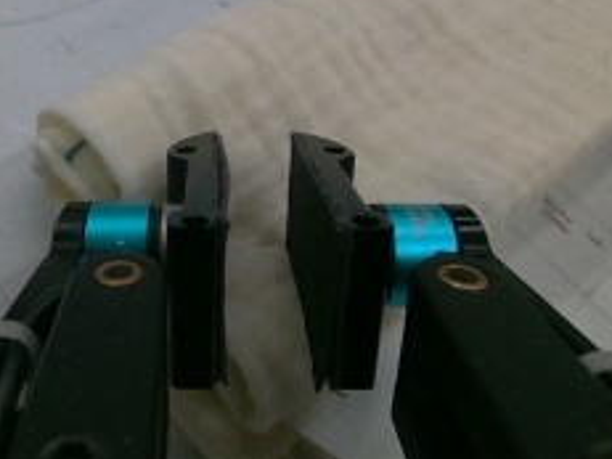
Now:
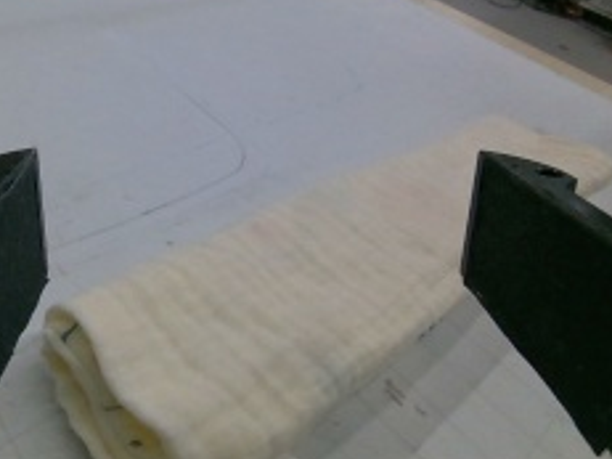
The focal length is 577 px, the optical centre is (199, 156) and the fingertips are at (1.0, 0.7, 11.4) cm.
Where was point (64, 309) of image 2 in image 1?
[66, 112]
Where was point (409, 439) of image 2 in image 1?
[579, 280]
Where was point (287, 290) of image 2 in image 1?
[402, 81]
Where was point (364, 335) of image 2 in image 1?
[526, 138]
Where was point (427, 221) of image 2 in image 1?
out of view
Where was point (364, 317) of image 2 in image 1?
[524, 110]
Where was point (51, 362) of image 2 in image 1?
[48, 183]
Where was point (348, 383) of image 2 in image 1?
[505, 211]
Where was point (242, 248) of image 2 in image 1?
[336, 7]
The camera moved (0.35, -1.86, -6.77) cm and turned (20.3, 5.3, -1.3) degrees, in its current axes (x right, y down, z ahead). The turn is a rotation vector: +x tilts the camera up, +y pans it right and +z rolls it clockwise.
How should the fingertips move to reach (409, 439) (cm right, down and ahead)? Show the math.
In image 1: (579, 280)
Lens distortion: small
With the camera's turn undone = (579, 280) rotated by (-20.3, -5.3, 1.3) degrees = (552, 516)
Parallax in x = 552 - 409 = 143 px
Pixels from centre = 552 - 199 = 353 px
Depth = (focal length * move right - pixels from centre * move ahead) / parallax = (577 * 0.35 - 353 * (-6.77)) / 143 = (201.95 - (-2389.81)) / 143 = 2591.76 / 143 = 18.1 cm
Right of the camera = (x - centre x) * depth / focal length = (409 - 199) * 18.1 / 577 = 6.6 cm
Down from the camera = (y - centre y) * depth / focal length = (439 - 156) * 18.1 / 577 = 8.9 cm
Offset = (right, down, depth) - fingertips = (6.6, 8.9, 18.1) - (1.0, 0.7, 11.4) = (5.6, 8.2, 6.7) cm
Between the fingers? no
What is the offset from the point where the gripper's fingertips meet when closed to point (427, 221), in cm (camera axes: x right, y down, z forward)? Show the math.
In image 1: out of view, so can't triangulate
Depth by eye: about 23.2 cm
Right of the camera = (x - centre x) * depth / focal length = (427 - 199) * 23.2 / 577 = 9.2 cm
Down from the camera = (y - centre y) * depth / focal length = (221 - 156) * 23.2 / 577 = 2.6 cm
Offset = (right, down, depth) - fingertips = (9.2, 2.6, 23.2) - (1.0, 0.7, 11.4) = (8.2, 1.9, 11.8) cm
Between the fingers? no
